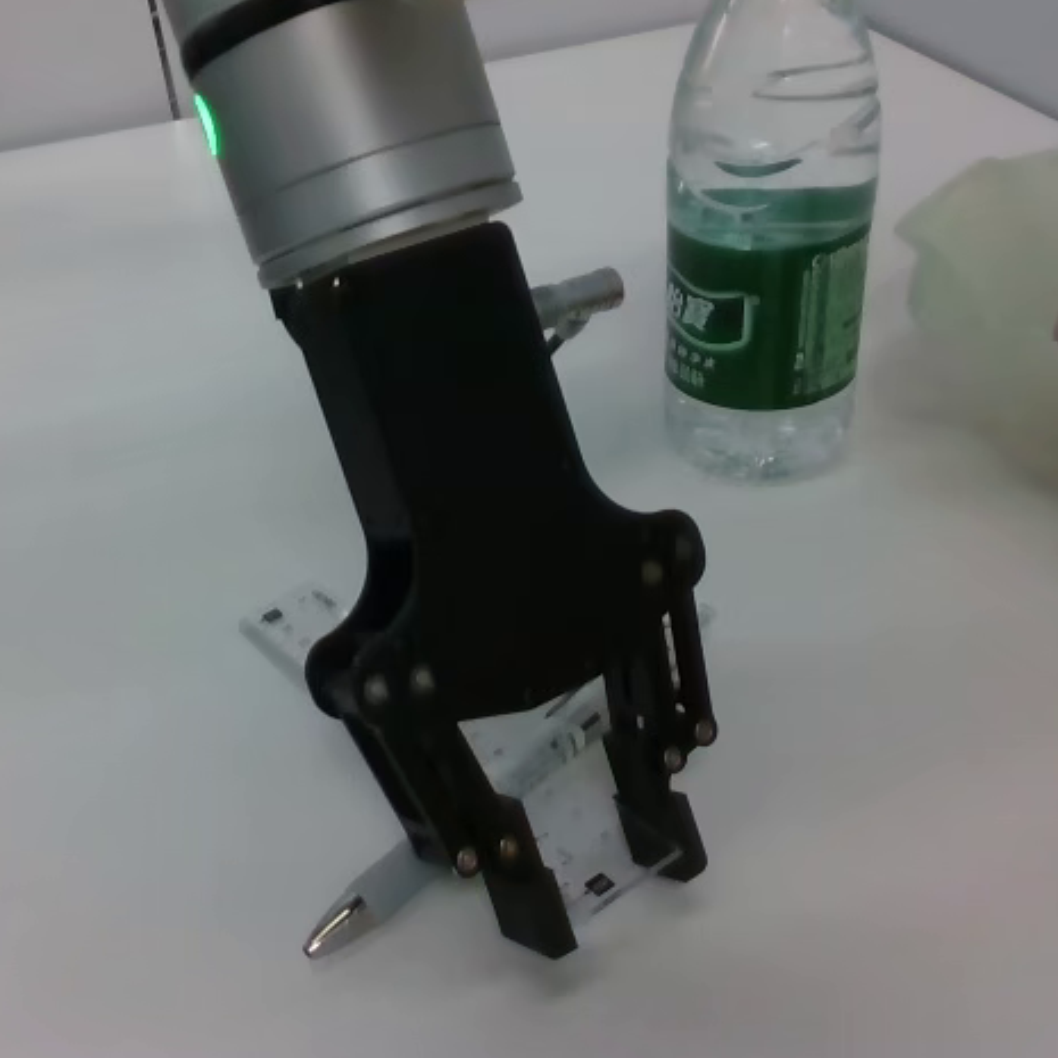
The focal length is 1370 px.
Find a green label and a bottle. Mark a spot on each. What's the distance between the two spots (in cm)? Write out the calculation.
Green label: pixel (761, 319), depth ≈ 40.7 cm
Bottle: pixel (777, 108), depth ≈ 37.9 cm
Offset across the image ≈ 5.3 cm
Depth offset = 40.7 − 37.9 = 2.8 cm
Total distance = √(offset across the image² + depth offset²) = √(5.3² + 2.8²) = 6.0 cm
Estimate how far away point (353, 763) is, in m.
0.362
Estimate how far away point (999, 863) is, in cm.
31.5
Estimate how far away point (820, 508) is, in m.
0.434
